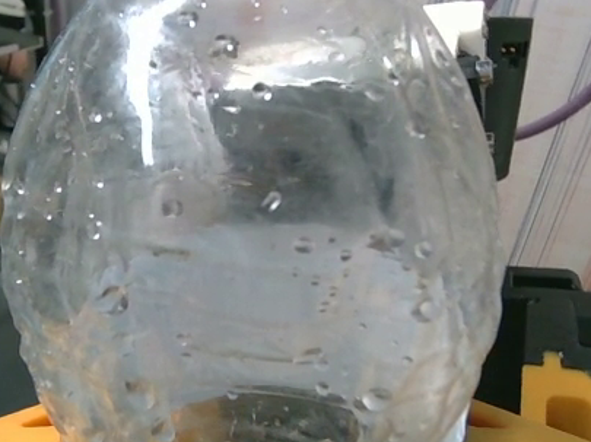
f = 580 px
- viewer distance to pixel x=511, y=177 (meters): 0.761
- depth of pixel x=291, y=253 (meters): 0.063
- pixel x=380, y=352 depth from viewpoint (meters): 0.065
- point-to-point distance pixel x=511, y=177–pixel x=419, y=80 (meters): 0.740
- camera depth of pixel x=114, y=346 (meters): 0.063
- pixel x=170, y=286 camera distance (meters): 0.062
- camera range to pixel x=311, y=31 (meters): 0.067
